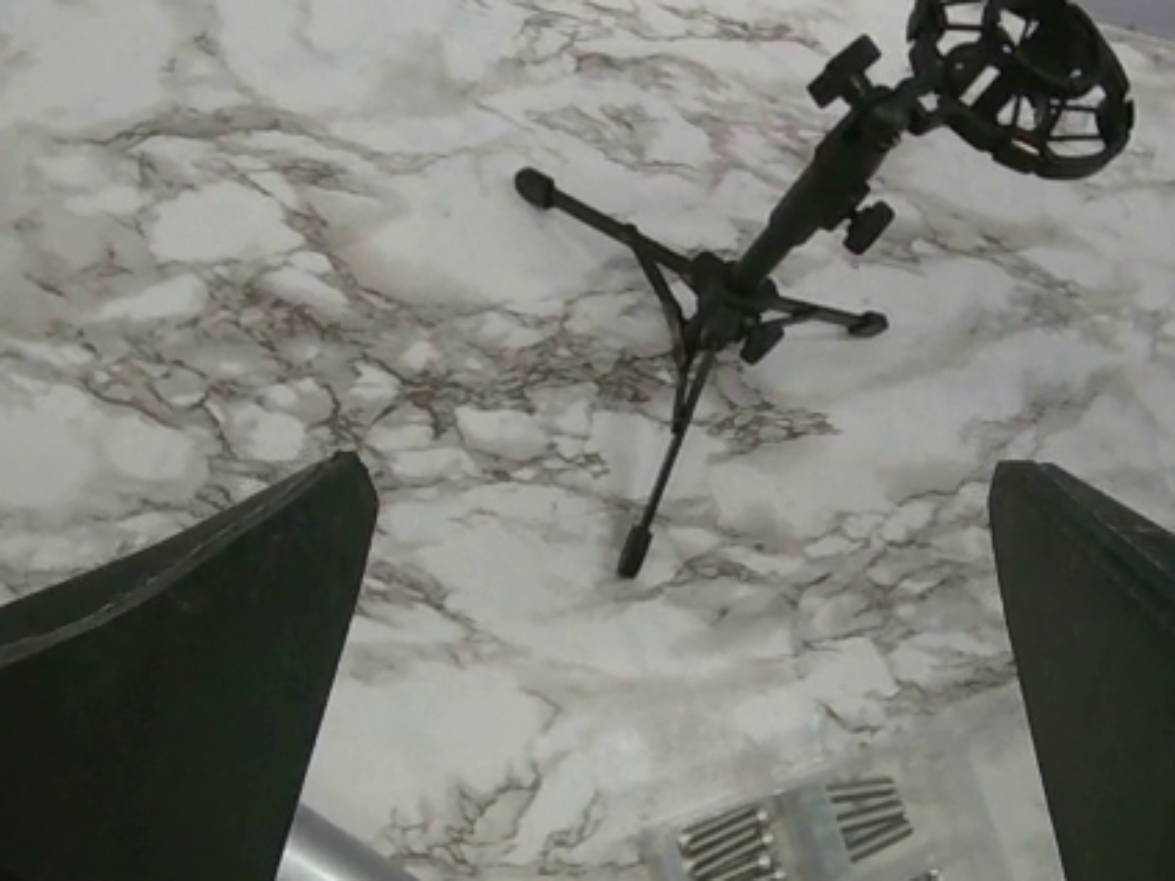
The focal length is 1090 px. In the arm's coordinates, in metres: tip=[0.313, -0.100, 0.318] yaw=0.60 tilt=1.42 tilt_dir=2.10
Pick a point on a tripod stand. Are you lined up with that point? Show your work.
Tripod stand: at (1032, 56)
Spot straight below the gripper: (383, 792)
Gap right in the image ≈ 0.178 m
Gap up in the image ≈ 0.253 m
Image right, in the arm's axes = (cos(yaw), sin(yaw)) = (cos(0.60), sin(0.60)) = (0.825, 0.565)
Image up, in the arm's axes = (-sin(yaw), cos(yaw)) = (-0.565, 0.825)
Move = gap right × image right + gap up × image up = 0.178 × (0.825, 0.565) + 0.253 × (-0.565, 0.825) = (0.004, 0.309) m
New position = tip + move = (0.313, -0.100) + (0.004, 0.309) = (0.317, 0.209) m
Length of the move = √(0.004² + 0.309²) = 0.309 m
Lined up (within 0.02 m)? 0.309 ≥ 0.02, so no
